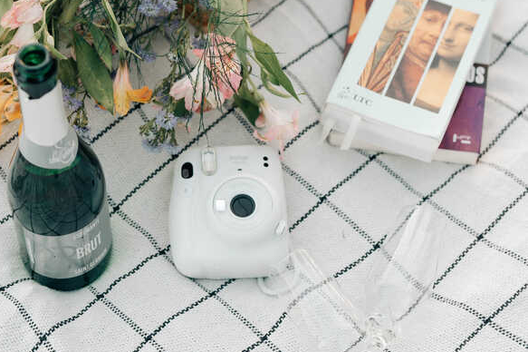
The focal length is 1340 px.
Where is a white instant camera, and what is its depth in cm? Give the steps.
Location: (227, 213)
Opposite edges: (225, 278), (230, 147)
Apparent span = √((230 − 225)² + (278 − 147)²) = 131 px
Real span ≈ 12.2 cm
Depth = focal length × real span / apparent span = 1340 × 12.2 / 131 = 124.8 cm
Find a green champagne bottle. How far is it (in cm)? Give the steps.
Location: (56, 183)
Opposite edges: (32, 44), (72, 288)
Apparent span = √((72 − 32)² + (288 − 44)²) = 247 px
Real span ≈ 21.4 cm
Depth = focal length × real span / apparent span = 1340 × 21.4 / 247 = 116.1 cm
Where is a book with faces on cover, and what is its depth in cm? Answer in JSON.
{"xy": [407, 61], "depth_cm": 136.0}
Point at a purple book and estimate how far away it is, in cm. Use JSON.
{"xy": [470, 97], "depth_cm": 136.0}
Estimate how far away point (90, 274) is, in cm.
124.5
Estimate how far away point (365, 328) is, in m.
1.212
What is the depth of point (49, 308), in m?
1.242
